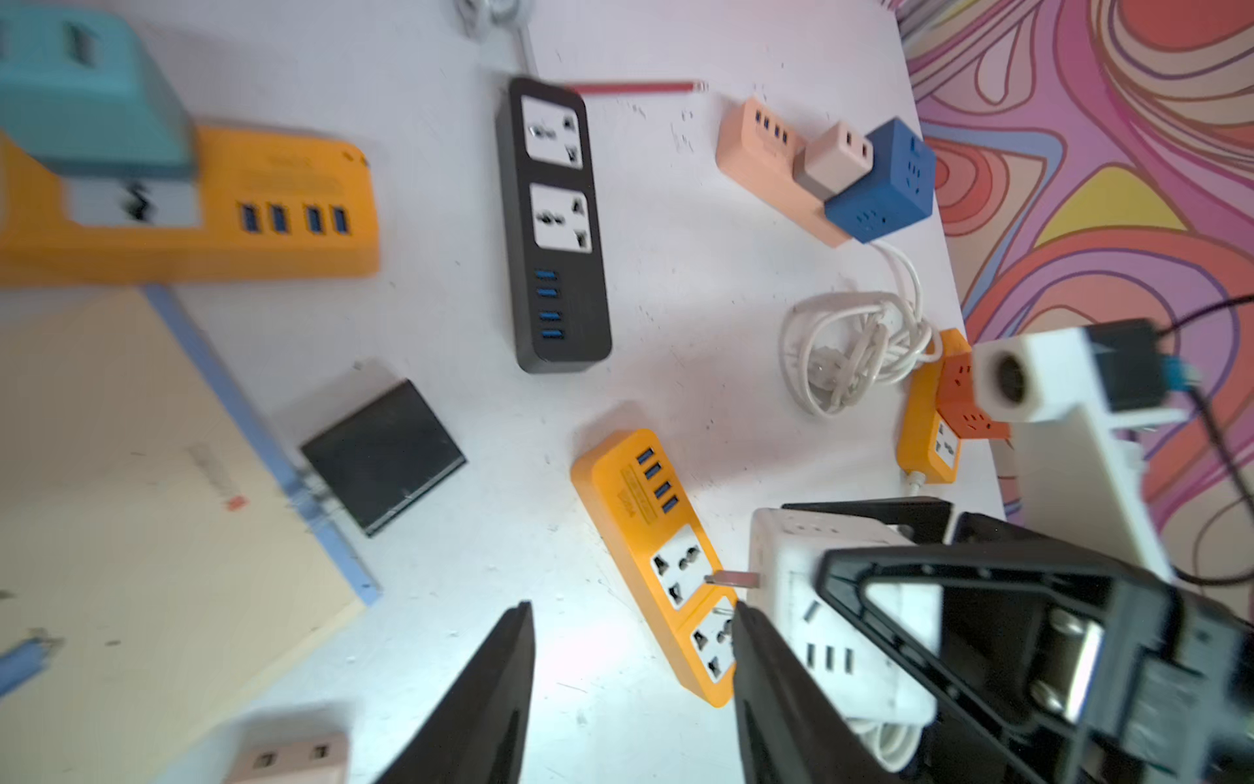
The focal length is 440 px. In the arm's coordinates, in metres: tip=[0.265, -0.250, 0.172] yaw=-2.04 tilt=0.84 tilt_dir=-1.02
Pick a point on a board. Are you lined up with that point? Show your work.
Board: pixel (135, 474)
Spot straight below the gripper: (477, 549)
Offset right in the image: about -0.133 m
Offset up in the image: about 0.035 m
Image right, in the arm's axes = (cos(yaw), sin(yaw)) = (cos(-2.04), sin(-2.04)) = (-0.452, -0.892)
Image up, in the arm's axes = (-sin(yaw), cos(yaw)) = (0.892, -0.452)
Move = offset right * image right + offset up * image up = -0.133 * (-0.452, -0.892) + 0.035 * (0.892, -0.452) = (0.091, 0.103) m
New position = tip + move = (0.265, -0.250) + (0.091, 0.103) = (0.356, -0.147) m
Length of the move = sqrt(0.091^2 + 0.103^2) = 0.137 m
Lined up (within 0.02 m)? 0.137 >= 0.02, so no
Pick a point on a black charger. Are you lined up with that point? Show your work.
Black charger: pixel (383, 454)
Spot straight below the gripper: (477, 549)
Offset right in the image: about -0.049 m
Offset up in the image: about 0.044 m
Image right, in the arm's axes = (cos(yaw), sin(yaw)) = (cos(-2.04), sin(-2.04)) = (-0.452, -0.892)
Image up, in the arm's axes = (-sin(yaw), cos(yaw)) = (0.892, -0.452)
Move = offset right * image right + offset up * image up = -0.049 * (-0.452, -0.892) + 0.044 * (0.892, -0.452) = (0.061, 0.024) m
New position = tip + move = (0.265, -0.250) + (0.061, 0.024) = (0.326, -0.226) m
Length of the move = sqrt(0.061^2 + 0.024^2) = 0.066 m
Lined up (within 0.02 m)? 0.066 >= 0.02, so no
